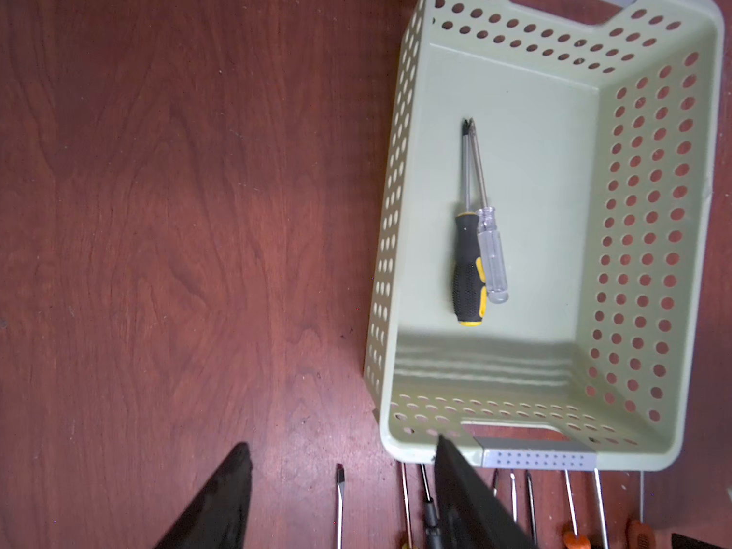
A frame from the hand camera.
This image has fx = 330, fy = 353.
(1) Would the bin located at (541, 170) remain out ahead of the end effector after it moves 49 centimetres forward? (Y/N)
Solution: N
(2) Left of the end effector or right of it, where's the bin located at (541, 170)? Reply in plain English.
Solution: To reach the bin located at (541, 170), the hand has to go right.
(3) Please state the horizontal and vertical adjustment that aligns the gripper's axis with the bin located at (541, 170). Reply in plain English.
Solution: The sideways and vertical offset from the gripper's axis to the bin located at (541, 170) is 17.4 centimetres right and 2.6 centimetres up.
